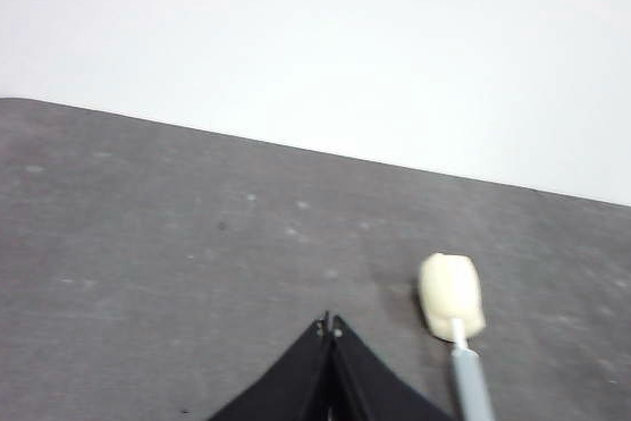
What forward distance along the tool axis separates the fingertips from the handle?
About 19.7 centimeters
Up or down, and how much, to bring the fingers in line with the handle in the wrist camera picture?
Down: 18.1 centimeters
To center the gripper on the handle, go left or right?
Right
